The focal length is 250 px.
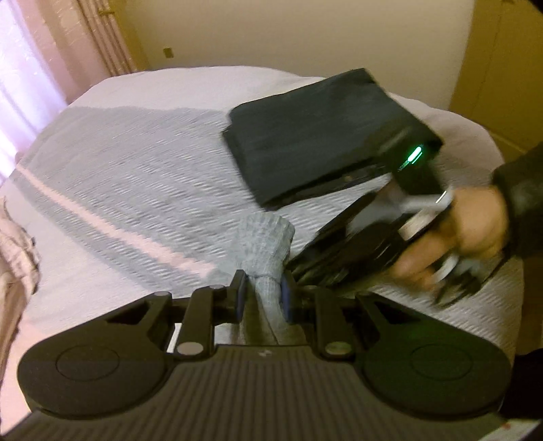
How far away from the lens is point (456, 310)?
0.763 ft

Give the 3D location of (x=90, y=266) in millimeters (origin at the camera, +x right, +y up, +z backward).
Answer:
(-266, -58, -292)

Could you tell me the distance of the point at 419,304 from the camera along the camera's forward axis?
0.814ft

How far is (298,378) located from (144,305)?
0.063 m

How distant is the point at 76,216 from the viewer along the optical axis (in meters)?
0.350

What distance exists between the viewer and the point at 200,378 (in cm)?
5.2

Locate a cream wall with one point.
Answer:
[305,34]

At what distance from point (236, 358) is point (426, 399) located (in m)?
0.051

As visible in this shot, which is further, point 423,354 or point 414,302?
point 414,302

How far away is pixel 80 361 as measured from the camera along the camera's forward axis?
0.047 meters

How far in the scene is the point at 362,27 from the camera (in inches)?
37.23

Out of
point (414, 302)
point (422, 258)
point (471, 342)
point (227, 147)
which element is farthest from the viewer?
point (227, 147)

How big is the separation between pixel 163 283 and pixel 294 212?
0.187m

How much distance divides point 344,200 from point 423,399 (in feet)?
0.979

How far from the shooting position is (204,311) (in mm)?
83

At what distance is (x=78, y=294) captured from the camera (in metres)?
0.270

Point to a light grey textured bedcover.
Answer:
(135, 170)

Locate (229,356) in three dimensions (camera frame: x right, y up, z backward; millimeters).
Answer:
(-12, -36, -62)

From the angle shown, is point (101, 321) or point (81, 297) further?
point (81, 297)
